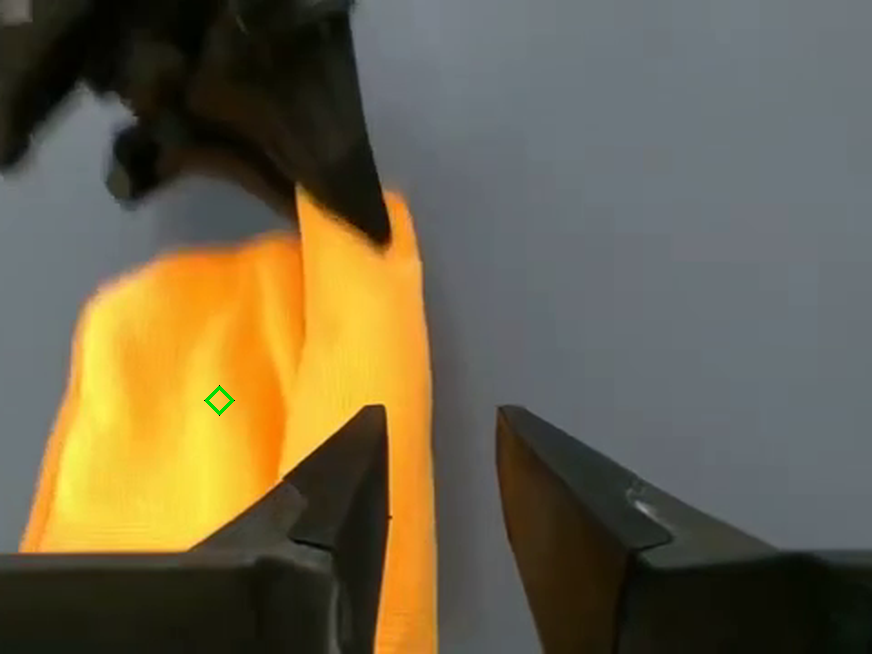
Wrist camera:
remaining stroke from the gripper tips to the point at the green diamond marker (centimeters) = 9.1
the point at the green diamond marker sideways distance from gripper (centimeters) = left by 7.0
